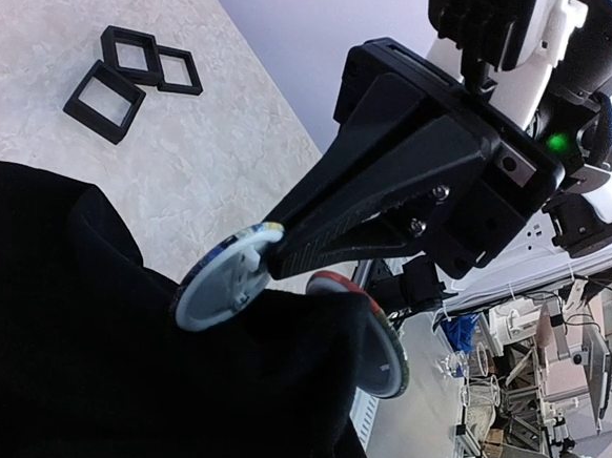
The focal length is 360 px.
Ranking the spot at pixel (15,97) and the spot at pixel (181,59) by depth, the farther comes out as the spot at pixel (181,59).
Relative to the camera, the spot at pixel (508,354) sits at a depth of 331.0 cm.
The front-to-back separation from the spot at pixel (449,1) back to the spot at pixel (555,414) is 229.0 cm.
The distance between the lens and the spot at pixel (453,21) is 9.4 cm.
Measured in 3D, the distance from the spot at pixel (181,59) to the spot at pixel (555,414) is 352.1 cm.
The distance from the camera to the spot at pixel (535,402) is 273.0 cm.
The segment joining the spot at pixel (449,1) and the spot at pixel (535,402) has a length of 378.4 cm.
